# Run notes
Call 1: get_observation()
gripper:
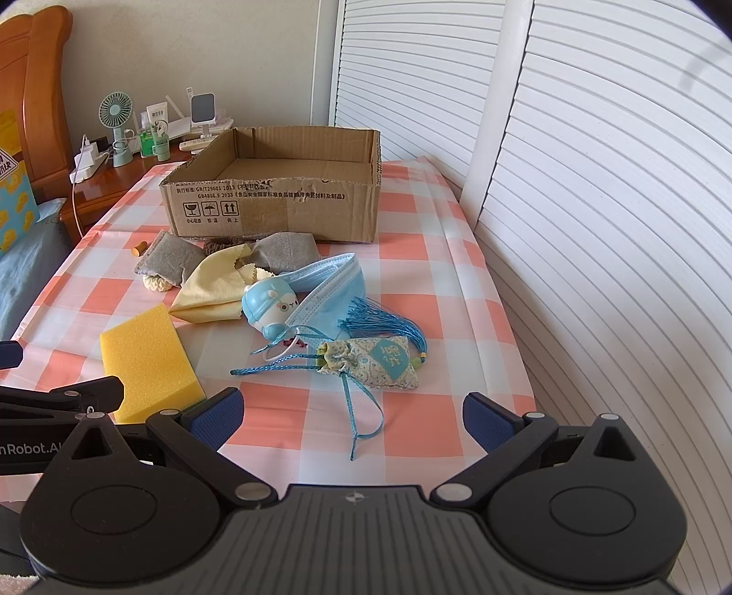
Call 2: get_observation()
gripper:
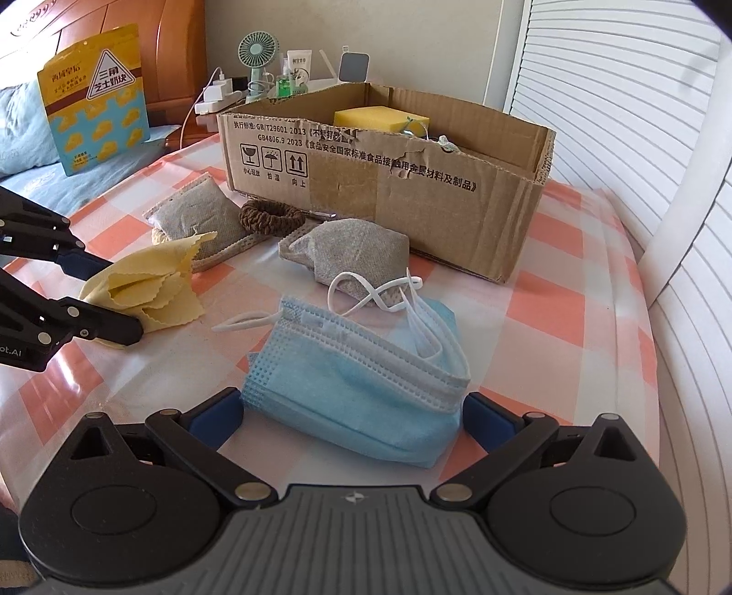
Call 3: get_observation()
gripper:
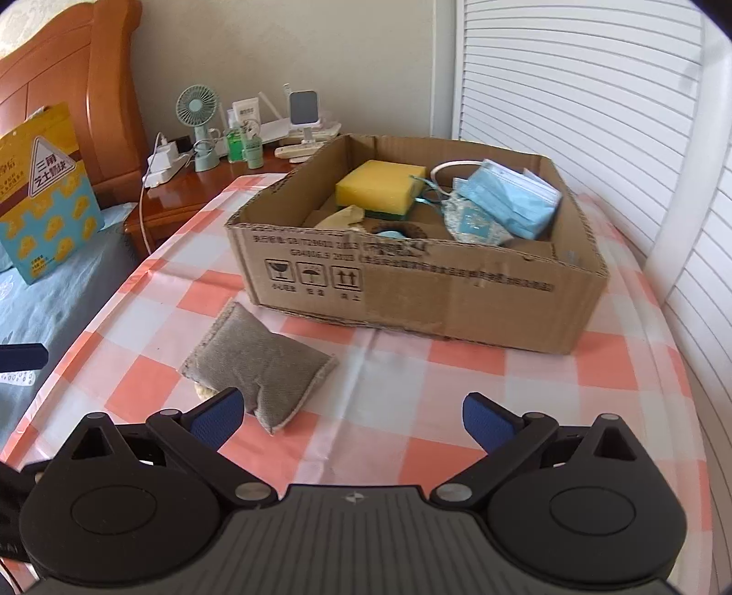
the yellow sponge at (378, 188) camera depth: 30.2 cm
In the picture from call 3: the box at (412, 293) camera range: 20.9 cm
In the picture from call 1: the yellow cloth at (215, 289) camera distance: 28.3 cm
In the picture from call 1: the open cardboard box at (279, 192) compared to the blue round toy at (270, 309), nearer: The blue round toy
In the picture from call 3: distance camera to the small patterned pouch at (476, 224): 27.0 cm
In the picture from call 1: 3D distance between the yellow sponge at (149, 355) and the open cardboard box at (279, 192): 20.6 cm
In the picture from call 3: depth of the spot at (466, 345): 22.9 cm
